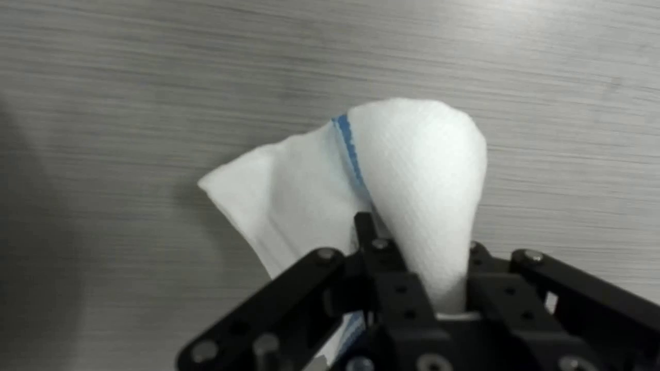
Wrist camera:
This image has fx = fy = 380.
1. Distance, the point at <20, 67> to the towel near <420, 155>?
approx. 17.4 centimeters
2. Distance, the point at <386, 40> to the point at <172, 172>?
approx. 12.2 centimeters
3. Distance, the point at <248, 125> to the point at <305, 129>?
approx. 2.8 centimeters
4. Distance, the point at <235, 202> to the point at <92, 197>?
approx. 7.0 centimeters
